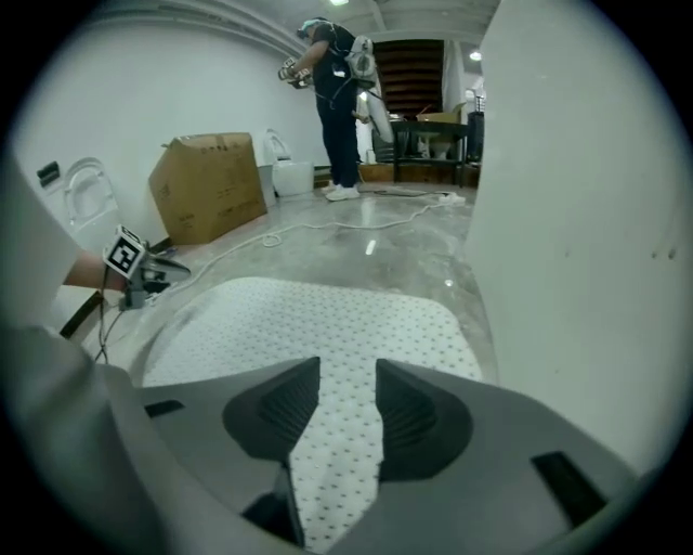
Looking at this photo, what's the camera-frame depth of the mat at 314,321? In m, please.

The depth of the mat at 314,321 is 0.28 metres.

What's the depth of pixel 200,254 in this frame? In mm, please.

The camera sees pixel 200,254 at a depth of 670 millimetres.

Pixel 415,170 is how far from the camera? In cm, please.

Pixel 415,170 lies at roughly 225 centimetres from the camera.

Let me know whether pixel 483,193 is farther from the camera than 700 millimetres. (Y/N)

N.

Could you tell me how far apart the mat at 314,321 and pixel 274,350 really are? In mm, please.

The estimated distance from pixel 274,350 to the mat at 314,321 is 83 millimetres.

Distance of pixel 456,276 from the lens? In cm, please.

Along the camera's viewing axis, pixel 456,276 is 35 centimetres out.

